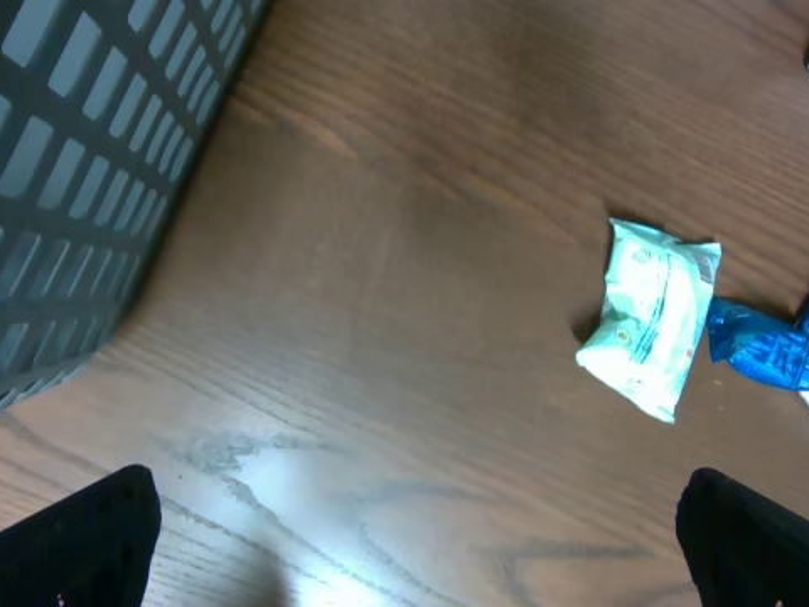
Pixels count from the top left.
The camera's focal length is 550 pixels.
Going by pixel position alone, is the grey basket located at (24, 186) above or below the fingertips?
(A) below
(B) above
B
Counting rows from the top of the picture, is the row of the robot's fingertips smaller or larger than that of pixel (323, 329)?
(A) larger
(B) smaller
A
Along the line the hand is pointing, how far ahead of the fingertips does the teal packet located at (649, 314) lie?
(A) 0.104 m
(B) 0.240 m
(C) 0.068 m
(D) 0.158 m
B
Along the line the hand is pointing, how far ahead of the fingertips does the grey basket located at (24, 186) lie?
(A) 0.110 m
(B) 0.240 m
A
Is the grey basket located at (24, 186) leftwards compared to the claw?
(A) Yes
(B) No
A
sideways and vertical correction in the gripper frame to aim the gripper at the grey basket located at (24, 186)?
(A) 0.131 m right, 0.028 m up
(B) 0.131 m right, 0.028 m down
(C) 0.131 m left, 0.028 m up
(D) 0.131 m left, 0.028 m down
C
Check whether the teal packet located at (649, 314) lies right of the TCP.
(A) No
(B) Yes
B
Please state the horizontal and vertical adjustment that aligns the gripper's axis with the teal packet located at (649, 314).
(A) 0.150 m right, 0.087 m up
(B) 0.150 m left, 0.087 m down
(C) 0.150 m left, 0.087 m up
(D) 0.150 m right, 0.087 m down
D
